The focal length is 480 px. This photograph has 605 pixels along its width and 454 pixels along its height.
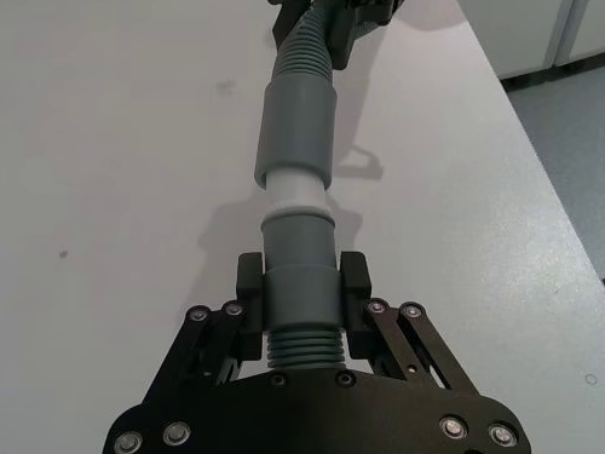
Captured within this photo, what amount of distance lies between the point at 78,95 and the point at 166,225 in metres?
0.169

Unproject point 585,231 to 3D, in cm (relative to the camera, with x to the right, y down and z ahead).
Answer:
(67.7, 1.1, 116.1)

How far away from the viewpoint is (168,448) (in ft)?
0.308

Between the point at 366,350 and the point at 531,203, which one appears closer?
the point at 366,350

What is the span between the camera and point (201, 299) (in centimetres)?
28.5

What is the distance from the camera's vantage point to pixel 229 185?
321 millimetres

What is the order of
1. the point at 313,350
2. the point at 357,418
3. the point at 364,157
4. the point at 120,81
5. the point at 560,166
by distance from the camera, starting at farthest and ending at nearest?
the point at 560,166, the point at 120,81, the point at 364,157, the point at 313,350, the point at 357,418

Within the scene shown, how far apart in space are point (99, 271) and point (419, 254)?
20.0 centimetres

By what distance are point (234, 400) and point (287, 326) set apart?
1.54 inches

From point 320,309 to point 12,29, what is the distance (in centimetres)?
48.4

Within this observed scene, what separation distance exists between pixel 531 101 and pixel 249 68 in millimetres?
1285

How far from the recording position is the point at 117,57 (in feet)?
1.349

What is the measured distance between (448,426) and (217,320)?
0.232 feet

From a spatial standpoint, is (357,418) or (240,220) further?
(240,220)

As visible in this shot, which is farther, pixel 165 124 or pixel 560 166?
pixel 560 166

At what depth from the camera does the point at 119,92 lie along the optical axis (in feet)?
1.270

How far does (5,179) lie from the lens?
1.164 feet

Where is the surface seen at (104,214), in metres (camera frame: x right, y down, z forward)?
(-0.139, -0.008, 0.328)

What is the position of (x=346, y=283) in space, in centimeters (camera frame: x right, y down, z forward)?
(1.4, 1.8, 15.3)

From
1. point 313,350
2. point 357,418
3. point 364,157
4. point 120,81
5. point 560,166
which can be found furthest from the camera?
point 560,166

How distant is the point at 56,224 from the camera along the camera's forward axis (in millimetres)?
328

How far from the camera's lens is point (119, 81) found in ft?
1.294

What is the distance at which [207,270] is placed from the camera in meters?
0.294
